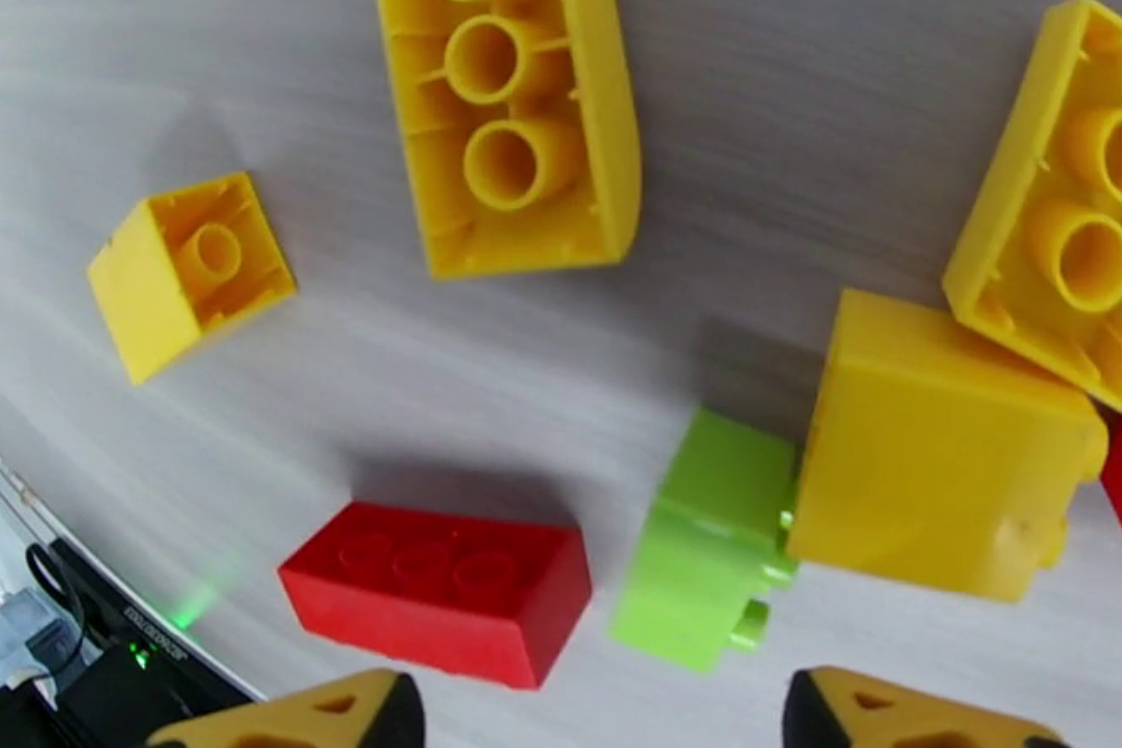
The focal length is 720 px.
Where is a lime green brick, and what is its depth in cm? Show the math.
Position in the image: (707, 537)
Endpoints: (647, 520), (793, 576)
Size in pixels = sqrt((793 - 647)^2 + (576 - 520)^2) = 156 px
Physical size ≈ 2.3 cm
Distance from the camera = focal length * physical size / size in pixels = 720 * 2.3 / 156 = 10.6 cm
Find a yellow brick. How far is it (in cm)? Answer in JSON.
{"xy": [939, 469], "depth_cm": 8.4}
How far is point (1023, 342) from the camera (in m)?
0.081
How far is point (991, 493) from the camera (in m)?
0.083
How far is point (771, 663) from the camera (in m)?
0.142
